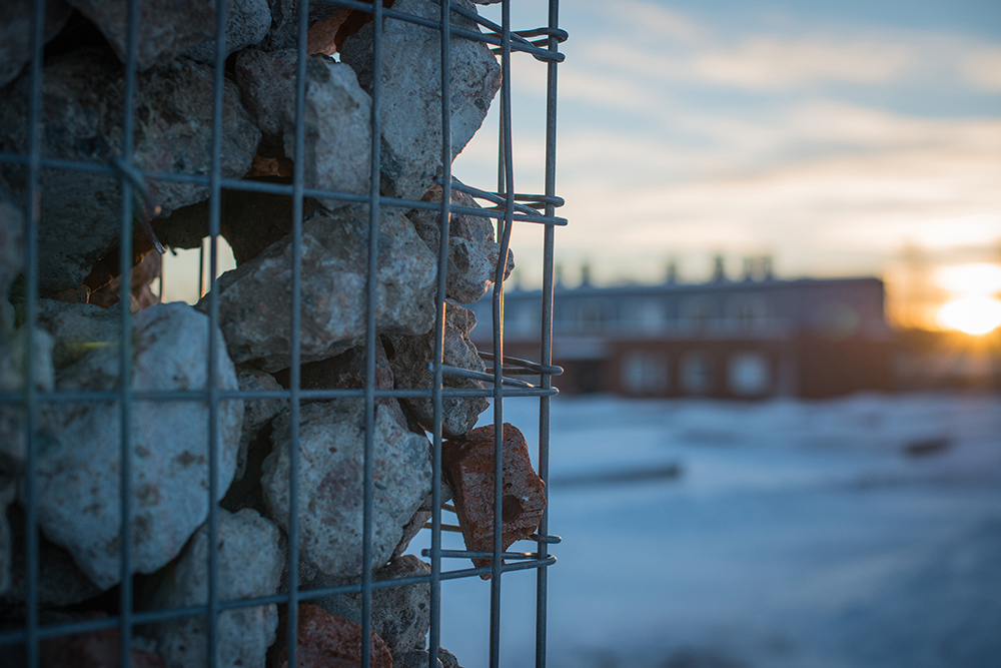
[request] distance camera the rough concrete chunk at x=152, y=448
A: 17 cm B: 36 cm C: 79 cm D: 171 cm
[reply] C
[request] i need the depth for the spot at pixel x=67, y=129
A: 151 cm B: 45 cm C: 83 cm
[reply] C
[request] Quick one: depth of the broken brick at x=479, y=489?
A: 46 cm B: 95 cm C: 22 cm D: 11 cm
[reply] B
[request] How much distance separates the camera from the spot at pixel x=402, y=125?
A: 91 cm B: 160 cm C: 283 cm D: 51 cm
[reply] A
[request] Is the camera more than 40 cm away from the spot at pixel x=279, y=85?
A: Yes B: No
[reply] A
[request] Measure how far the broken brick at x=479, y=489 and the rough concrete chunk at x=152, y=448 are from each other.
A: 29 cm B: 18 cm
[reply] A
